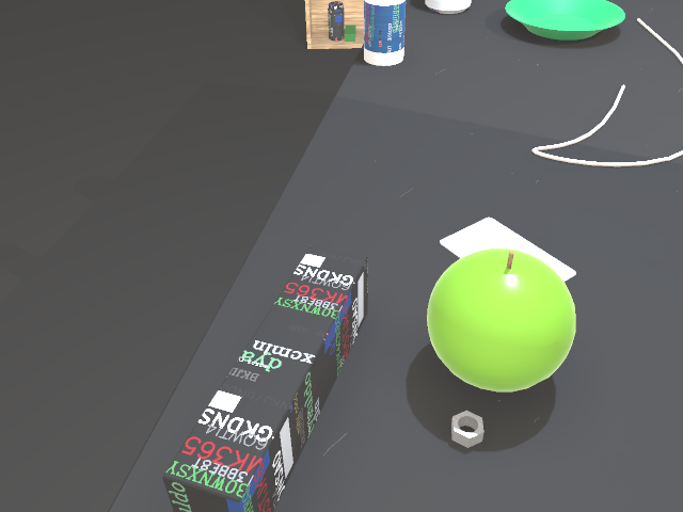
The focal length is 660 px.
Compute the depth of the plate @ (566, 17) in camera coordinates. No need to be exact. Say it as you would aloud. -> Eighty-five centimetres
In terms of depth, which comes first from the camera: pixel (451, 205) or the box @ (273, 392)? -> The box @ (273, 392)
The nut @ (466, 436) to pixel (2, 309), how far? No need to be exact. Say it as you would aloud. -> One hundred forty centimetres
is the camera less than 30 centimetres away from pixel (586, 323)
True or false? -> False
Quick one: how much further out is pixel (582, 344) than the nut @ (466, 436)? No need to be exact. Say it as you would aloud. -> Six centimetres
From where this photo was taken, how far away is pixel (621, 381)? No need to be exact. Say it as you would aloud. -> Thirty-nine centimetres
